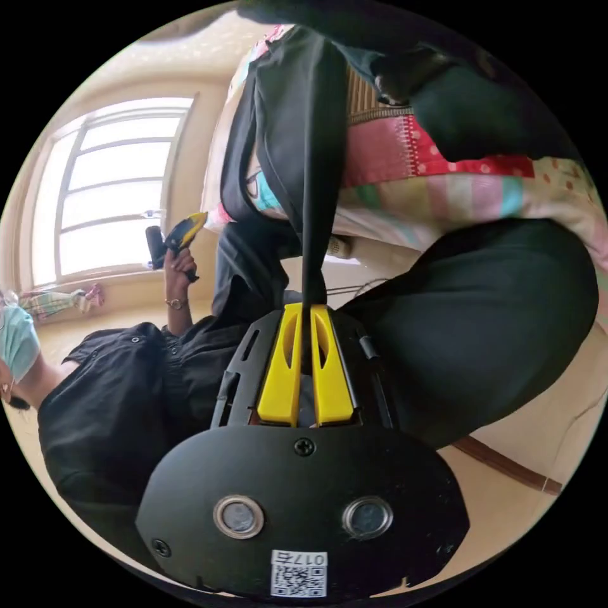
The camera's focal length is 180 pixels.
Please compute the straight-line distance between the surface at (170,187) and the surface at (250,394).
Answer: 1.96 m.
Let me know the depth of the surface at (163,182).
Answer: 1.07 m.
which of the surface at (181,201) and the surface at (250,394) does the camera see from farther away
Answer: The surface at (181,201).
How far is it from the surface at (348,374) over to the surface at (168,178)?
Answer: 2.02 m.
So how far away from us is the surface at (168,178) in this picture?
Answer: 1.08 m.
How far does the surface at (181,201) sit from the surface at (163,182)?
Answer: 0.28 m.
For my depth test, please say which of the surface at (170,187) and the surface at (348,374) is the farther object.
Answer: The surface at (170,187).
I'd like the distance from the camera to the surface at (153,284).
Answer: 1.40 m.
